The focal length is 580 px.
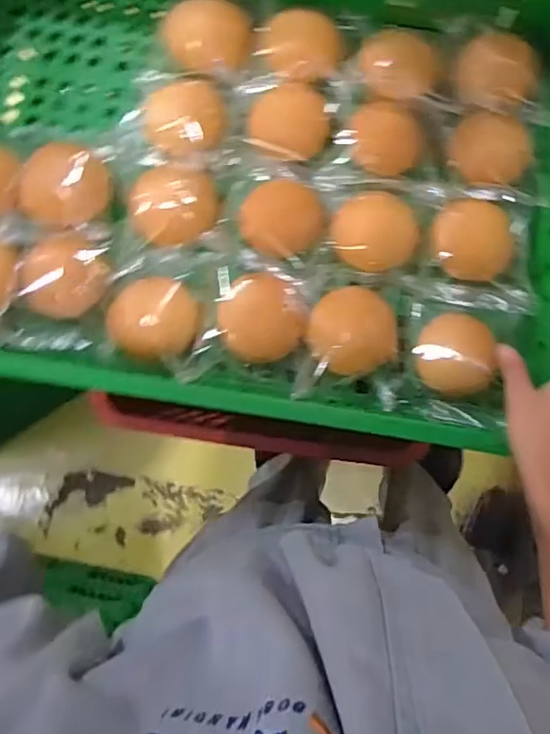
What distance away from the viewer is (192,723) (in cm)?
26.2

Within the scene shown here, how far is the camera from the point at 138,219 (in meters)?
0.537

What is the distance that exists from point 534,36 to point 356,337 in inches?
13.42

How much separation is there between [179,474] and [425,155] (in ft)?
3.947

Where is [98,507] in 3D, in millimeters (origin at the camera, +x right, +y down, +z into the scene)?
(-385, 292, 1480)

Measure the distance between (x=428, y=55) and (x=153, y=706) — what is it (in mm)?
530

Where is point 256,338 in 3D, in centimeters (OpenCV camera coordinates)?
(-1.2, -3.4, 53.4)

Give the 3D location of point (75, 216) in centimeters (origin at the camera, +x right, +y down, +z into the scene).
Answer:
(-17.8, -14.7, 54.4)

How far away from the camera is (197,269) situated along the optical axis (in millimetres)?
538

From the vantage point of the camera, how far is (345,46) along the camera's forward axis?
51.8cm

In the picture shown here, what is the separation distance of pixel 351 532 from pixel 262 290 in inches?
9.05

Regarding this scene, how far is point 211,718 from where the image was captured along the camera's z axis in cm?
26.1

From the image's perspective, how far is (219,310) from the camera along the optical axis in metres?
0.530

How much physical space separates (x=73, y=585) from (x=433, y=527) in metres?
0.967

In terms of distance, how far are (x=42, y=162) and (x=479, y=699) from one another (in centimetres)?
54.3

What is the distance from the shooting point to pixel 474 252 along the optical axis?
0.507 metres

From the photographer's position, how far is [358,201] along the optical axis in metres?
0.501

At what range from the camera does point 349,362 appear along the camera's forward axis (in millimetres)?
507
